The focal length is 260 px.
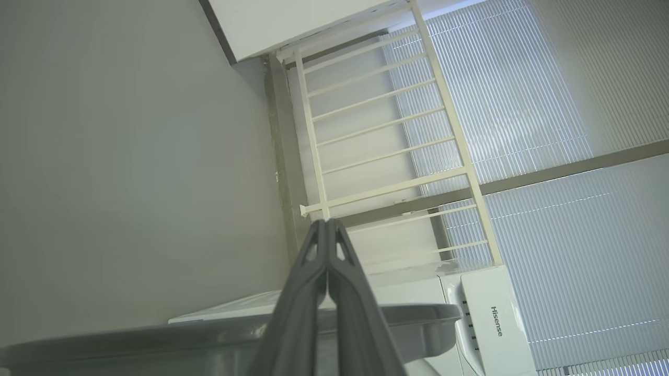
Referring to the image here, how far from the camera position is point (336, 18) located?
3.684 ft

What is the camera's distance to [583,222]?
97.6 cm

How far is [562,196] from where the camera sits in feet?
3.333

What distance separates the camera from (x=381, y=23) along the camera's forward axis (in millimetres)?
1317

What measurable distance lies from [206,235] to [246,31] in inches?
38.02

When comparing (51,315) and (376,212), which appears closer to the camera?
(51,315)

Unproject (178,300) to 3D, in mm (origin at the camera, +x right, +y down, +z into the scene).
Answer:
(-414, 318, 676)

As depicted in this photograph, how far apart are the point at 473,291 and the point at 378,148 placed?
90.2 centimetres

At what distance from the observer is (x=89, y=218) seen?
532 mm

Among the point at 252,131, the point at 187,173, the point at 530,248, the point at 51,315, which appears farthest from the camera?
the point at 252,131

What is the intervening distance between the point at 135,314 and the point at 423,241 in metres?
1.064

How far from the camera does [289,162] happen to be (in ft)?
4.445

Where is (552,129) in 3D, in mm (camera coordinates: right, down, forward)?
(949, -233, 1049)

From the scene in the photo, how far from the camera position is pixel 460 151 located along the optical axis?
1078 mm

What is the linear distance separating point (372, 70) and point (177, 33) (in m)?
0.907

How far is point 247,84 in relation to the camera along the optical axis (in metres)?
1.375

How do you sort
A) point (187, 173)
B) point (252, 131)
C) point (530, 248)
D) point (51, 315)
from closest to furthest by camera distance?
point (51, 315) → point (187, 173) → point (530, 248) → point (252, 131)

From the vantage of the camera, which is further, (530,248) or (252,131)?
(252,131)

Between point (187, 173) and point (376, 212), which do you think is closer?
point (187, 173)

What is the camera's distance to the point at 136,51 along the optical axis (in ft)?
2.500

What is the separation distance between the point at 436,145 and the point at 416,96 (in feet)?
0.897

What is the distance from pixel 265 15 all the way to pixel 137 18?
54.5 centimetres

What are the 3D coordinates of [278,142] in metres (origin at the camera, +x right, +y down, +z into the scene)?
(-0.294, -0.224, 1.394)
